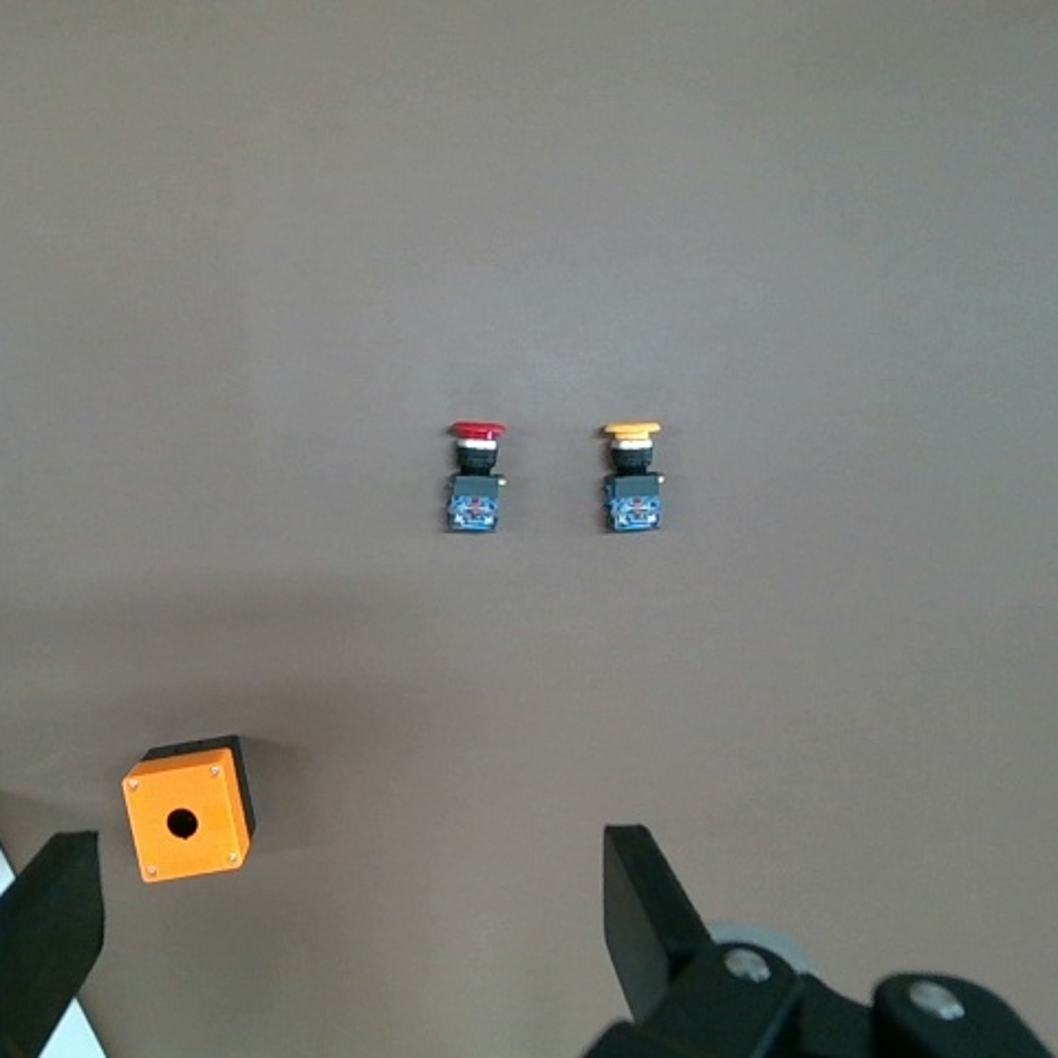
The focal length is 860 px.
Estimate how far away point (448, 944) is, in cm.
66.4
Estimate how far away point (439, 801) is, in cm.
65.3
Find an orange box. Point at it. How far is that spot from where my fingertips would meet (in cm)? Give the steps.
Where the fingertips would meet: pixel (352, 843), depth: about 16.4 cm
Orange box: pixel (186, 794), depth: about 58.9 cm
Forward = object depth - fingertip depth = 58.9 - 16.4 = 42.5 cm
Right of the fingertips: about -14.3 cm
Down from the fingertips: about 12.2 cm
Distance = sqrt(forward^2 + right^2 + down^2) = sqrt(42.5^2 + (-14.3)^2 + 12.2^2) = 46.5 cm
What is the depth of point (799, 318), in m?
0.619
